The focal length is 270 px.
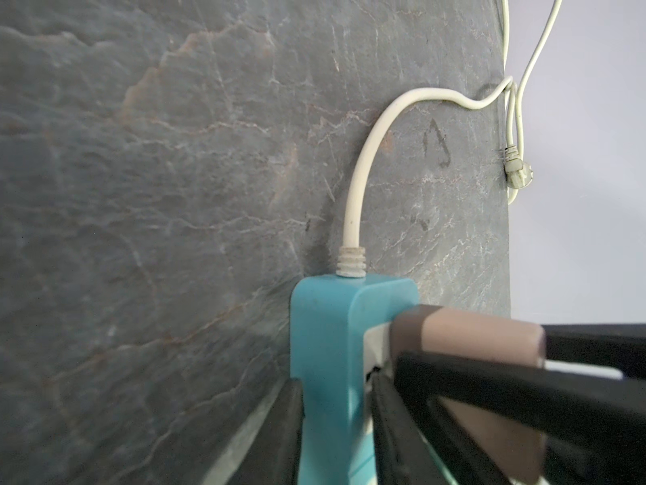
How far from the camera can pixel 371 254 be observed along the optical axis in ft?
0.487

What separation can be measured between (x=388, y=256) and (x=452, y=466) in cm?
9.7

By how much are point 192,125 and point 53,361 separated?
0.216 feet

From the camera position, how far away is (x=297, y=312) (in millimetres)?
105

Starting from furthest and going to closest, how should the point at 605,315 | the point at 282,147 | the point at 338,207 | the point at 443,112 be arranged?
the point at 605,315 → the point at 443,112 → the point at 338,207 → the point at 282,147

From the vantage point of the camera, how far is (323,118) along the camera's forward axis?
123 millimetres

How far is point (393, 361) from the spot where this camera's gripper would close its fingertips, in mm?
27

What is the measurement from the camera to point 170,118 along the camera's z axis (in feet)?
0.264

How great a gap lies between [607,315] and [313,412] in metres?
0.464

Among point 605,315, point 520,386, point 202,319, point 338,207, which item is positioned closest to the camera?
point 520,386

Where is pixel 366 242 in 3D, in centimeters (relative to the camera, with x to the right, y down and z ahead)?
(2.4, 0.0, 14.5)

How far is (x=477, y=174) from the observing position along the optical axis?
0.903 feet

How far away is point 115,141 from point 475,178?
0.959ft

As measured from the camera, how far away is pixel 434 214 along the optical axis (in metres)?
0.203

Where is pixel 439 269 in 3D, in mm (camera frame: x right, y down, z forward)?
(90, 19, 209)

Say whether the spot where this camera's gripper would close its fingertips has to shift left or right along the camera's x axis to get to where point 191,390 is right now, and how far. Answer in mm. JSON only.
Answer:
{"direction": "left", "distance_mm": 42}

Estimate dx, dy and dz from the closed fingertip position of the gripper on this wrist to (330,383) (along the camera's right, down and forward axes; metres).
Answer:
(0.001, -0.005, -0.002)

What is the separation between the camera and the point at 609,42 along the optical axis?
33.9 cm

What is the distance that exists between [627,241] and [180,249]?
0.505m

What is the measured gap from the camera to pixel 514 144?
368mm

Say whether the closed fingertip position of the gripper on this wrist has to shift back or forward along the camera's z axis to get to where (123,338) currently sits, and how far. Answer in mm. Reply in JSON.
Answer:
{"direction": "back", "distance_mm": 22}

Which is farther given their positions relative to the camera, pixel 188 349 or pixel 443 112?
pixel 443 112

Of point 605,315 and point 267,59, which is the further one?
point 605,315

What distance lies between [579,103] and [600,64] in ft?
0.159

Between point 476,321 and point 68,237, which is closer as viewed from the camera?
point 68,237

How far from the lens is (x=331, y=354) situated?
0.093 m

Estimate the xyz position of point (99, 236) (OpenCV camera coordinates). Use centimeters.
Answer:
(-5.5, -0.1, 6.9)
